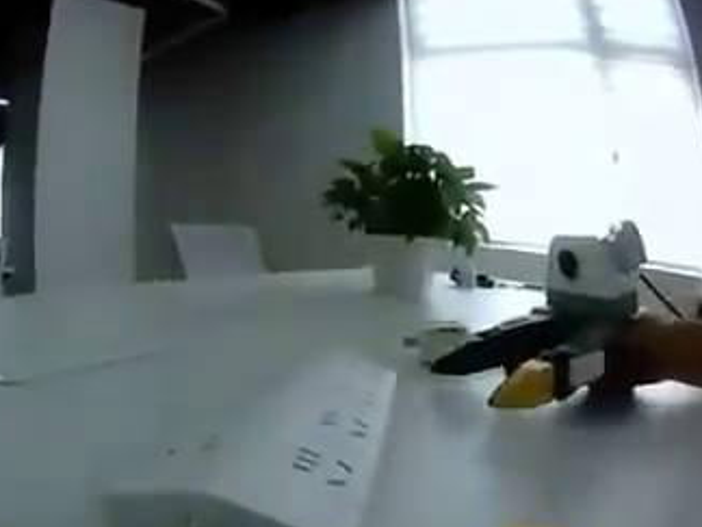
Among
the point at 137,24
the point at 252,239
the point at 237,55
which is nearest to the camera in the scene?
the point at 252,239

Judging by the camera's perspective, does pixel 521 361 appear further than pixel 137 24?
No

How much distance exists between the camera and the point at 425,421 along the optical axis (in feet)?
0.89

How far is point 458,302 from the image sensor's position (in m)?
0.91

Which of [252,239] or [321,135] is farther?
[321,135]

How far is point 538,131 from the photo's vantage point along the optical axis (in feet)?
7.46

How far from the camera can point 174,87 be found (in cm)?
327.3

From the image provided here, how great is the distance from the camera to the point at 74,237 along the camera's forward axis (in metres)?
2.29

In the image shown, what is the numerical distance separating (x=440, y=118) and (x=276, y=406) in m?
2.57

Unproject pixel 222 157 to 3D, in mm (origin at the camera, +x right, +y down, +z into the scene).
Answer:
(-873, -762, 3079)

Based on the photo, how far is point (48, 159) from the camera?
212.3cm

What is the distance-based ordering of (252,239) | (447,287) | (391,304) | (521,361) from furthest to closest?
(252,239), (447,287), (391,304), (521,361)

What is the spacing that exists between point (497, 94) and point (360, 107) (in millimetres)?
815

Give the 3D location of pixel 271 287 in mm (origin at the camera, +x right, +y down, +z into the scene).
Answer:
(-164, 49, 942)

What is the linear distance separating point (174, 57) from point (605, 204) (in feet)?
10.56

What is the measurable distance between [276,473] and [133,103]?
3.01 m

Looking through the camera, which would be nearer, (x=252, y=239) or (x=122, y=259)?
(x=252, y=239)

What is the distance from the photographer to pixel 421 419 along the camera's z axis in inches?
10.86

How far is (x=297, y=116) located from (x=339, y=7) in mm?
807

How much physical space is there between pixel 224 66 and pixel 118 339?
10.320 ft

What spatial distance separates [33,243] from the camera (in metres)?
2.08

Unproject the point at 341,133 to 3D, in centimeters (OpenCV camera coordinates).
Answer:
(-3.4, -78.3, 270.5)

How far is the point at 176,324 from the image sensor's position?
0.51 metres
